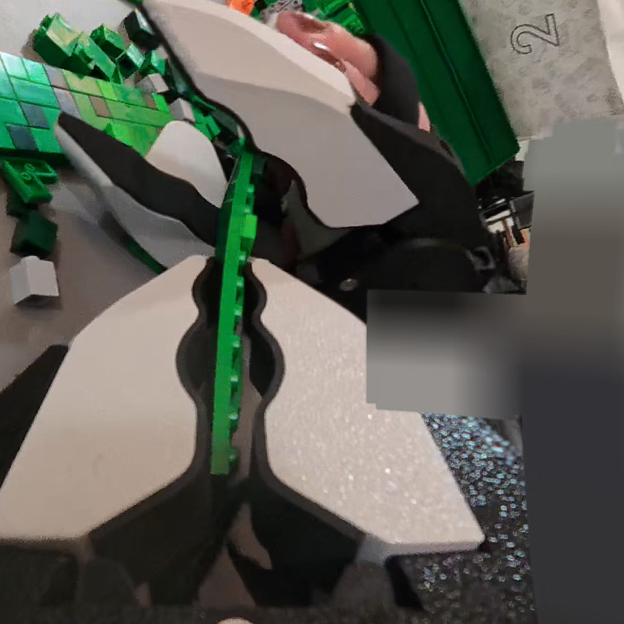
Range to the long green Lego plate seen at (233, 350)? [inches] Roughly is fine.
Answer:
The camera sees the long green Lego plate seen at (233, 350) at a depth of 4 inches.
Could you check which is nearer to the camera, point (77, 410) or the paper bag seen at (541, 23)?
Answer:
Of point (77, 410) and the paper bag seen at (541, 23), the lower depth value goes to point (77, 410).
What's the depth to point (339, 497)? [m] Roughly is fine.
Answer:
From where the picture was taken, point (339, 497) is about 0.07 meters away.
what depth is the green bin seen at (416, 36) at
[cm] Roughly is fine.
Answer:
From the lens, the green bin seen at (416, 36) is about 52 centimeters away.
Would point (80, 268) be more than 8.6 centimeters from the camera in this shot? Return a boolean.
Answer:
true
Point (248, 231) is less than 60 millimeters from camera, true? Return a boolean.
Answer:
false
